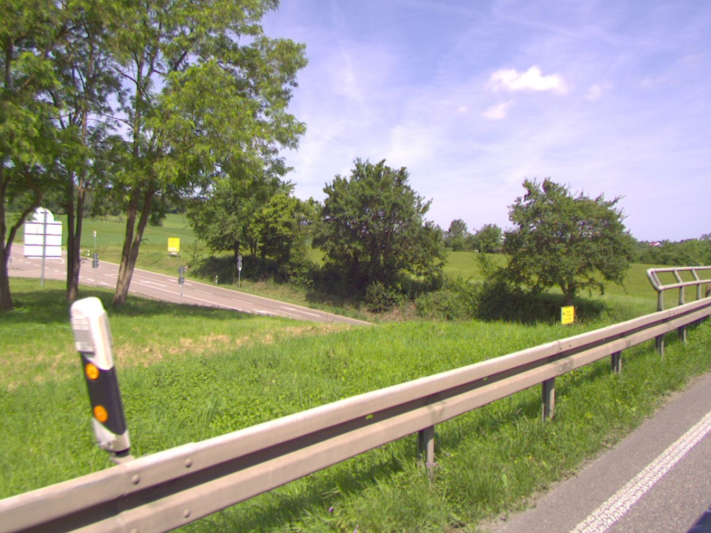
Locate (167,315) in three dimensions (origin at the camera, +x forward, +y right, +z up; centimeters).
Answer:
(1814, -672, -170)

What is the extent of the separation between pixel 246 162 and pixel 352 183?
2626 cm

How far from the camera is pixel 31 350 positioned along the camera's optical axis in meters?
9.55

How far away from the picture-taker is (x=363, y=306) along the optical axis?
43919mm

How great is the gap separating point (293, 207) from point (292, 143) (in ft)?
99.7

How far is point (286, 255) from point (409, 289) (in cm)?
1465

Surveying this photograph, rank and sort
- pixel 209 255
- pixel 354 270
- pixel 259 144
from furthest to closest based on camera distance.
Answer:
pixel 209 255
pixel 354 270
pixel 259 144

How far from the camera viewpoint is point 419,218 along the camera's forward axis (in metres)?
44.7

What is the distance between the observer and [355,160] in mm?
44907

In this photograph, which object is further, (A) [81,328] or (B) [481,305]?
(B) [481,305]

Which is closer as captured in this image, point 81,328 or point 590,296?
point 81,328

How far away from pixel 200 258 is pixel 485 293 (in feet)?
126

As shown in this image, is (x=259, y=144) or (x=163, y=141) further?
(x=259, y=144)

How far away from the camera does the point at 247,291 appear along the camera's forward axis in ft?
168

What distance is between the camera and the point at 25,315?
53.0 feet

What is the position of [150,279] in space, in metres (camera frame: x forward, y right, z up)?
(55.14, -22.27, -1.41)

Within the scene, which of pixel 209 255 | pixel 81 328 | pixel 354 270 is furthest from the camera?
pixel 209 255

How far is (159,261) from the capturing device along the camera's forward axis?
66.4 meters

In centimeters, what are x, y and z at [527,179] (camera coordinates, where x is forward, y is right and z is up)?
(3363, 1056, 520)

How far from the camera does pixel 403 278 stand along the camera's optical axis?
45.6 metres

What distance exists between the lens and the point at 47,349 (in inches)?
381

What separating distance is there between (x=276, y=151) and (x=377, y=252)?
24.5 meters

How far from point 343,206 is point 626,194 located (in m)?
18.9
